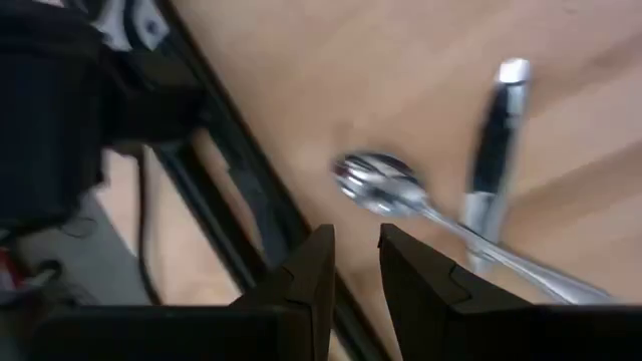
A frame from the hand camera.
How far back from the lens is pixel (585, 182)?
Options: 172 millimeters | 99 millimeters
172 millimeters
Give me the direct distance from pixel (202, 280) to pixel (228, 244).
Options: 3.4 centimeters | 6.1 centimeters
6.1 centimeters
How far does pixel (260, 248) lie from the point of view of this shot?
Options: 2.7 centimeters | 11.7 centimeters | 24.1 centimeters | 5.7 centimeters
24.1 centimeters
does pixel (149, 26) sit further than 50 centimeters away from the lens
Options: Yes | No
No
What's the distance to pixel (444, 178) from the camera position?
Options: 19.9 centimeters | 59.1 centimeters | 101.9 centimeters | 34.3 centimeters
19.9 centimeters
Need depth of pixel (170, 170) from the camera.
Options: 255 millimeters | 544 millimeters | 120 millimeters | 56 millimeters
255 millimeters
